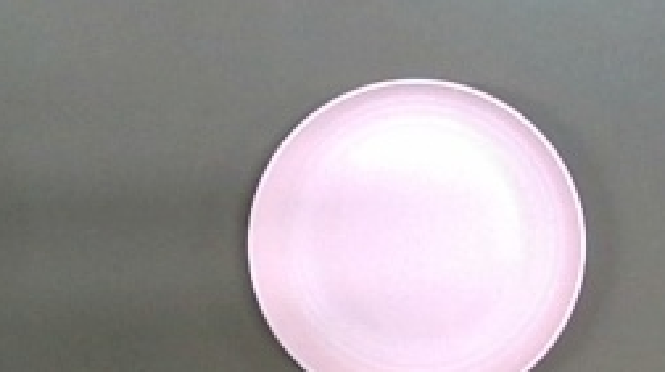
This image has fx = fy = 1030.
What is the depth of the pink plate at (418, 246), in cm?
60.1
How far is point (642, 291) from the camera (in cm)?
61.9
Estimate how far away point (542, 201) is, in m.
0.60
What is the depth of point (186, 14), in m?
0.61
